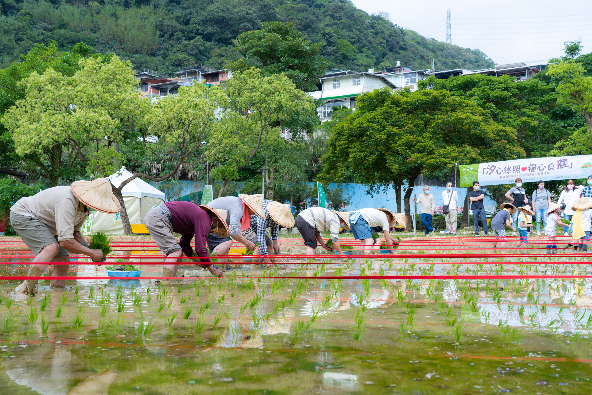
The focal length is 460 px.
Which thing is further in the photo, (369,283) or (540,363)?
(369,283)

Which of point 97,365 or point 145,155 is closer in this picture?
point 97,365

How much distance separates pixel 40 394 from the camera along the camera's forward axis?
2.00 meters

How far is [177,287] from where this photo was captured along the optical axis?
5.34 m

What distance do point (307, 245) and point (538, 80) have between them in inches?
1139

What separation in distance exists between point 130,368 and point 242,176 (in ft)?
108

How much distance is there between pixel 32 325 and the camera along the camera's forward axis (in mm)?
3318

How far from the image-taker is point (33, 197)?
4980 millimetres

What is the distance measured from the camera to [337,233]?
8188 millimetres

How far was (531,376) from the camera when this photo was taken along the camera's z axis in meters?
2.27

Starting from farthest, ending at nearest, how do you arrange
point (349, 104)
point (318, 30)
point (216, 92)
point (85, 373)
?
point (318, 30) > point (349, 104) > point (216, 92) > point (85, 373)

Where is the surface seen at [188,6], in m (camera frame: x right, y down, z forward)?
(-17.42, -30.94, 74.19)

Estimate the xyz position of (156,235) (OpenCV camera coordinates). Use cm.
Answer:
(-180, 49, 591)

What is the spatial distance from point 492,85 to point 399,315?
30.2 meters

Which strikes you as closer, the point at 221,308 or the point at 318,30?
the point at 221,308

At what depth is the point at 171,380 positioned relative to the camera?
220cm

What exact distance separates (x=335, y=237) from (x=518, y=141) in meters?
23.7

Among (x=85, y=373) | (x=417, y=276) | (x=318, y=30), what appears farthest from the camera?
(x=318, y=30)

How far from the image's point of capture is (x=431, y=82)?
104 ft

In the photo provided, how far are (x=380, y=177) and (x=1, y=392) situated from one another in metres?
21.5

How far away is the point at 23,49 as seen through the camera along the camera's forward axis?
2083 inches

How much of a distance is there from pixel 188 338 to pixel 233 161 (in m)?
19.1

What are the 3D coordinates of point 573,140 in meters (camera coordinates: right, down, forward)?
(14.96, -3.09, 24.73)
